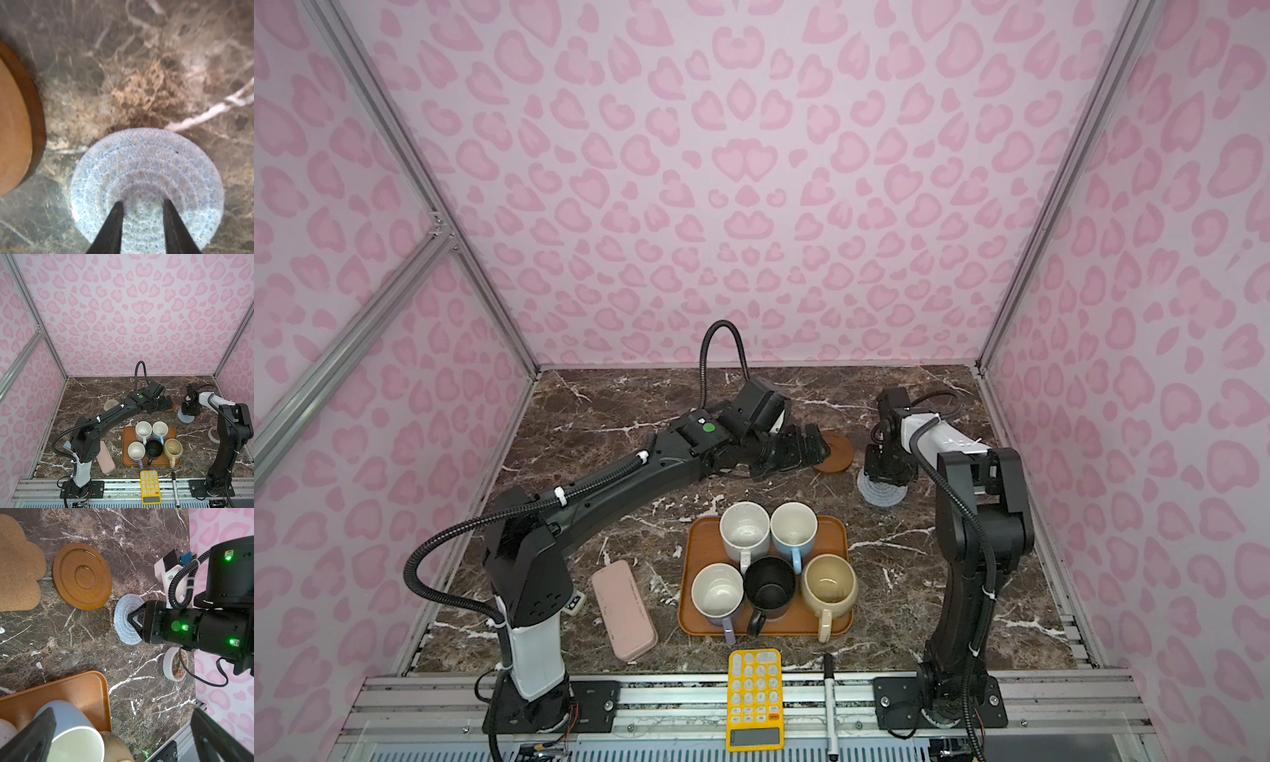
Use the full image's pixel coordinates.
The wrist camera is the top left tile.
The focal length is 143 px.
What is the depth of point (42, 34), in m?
0.077
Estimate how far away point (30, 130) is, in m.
0.080
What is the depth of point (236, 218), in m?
0.104
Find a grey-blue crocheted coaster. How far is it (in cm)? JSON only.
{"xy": [145, 167], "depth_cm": 8.8}
